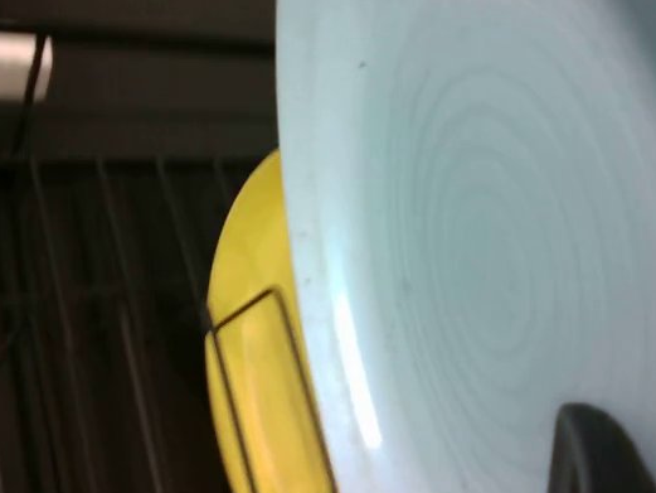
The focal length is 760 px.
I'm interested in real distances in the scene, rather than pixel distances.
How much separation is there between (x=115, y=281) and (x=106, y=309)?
14 mm

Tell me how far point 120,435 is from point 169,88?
18.8cm

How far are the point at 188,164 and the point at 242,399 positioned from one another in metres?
0.151

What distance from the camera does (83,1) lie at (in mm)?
421

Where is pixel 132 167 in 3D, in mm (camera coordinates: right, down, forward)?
(-99, -40, 391)

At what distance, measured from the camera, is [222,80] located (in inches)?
17.18

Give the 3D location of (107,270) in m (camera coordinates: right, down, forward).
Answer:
(-0.103, 0.011, 0.361)

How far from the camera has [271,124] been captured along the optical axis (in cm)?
43.8

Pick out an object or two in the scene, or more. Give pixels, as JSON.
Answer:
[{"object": "plate", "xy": [514, 189]}]

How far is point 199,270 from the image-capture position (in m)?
0.384

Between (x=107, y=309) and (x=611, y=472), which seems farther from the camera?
(x=107, y=309)

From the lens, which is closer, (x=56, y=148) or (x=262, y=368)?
(x=262, y=368)

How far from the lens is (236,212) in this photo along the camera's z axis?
1.027 feet

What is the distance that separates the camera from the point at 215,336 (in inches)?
12.40

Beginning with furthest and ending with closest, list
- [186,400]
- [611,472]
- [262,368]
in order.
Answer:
1. [186,400]
2. [262,368]
3. [611,472]

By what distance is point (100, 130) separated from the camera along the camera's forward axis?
1.287ft

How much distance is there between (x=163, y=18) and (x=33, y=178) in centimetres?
13.0

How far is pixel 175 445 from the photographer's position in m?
0.342
